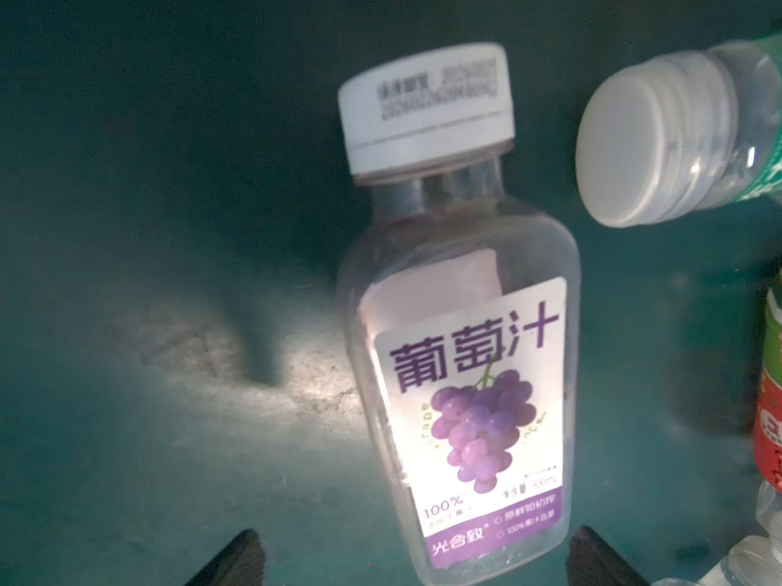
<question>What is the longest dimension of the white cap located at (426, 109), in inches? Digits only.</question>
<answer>1.4</answer>
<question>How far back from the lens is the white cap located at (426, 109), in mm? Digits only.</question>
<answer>70</answer>
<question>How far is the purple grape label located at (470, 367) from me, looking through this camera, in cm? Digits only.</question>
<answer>9.3</answer>
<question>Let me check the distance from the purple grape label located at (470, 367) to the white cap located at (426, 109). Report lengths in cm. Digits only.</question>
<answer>5.7</answer>
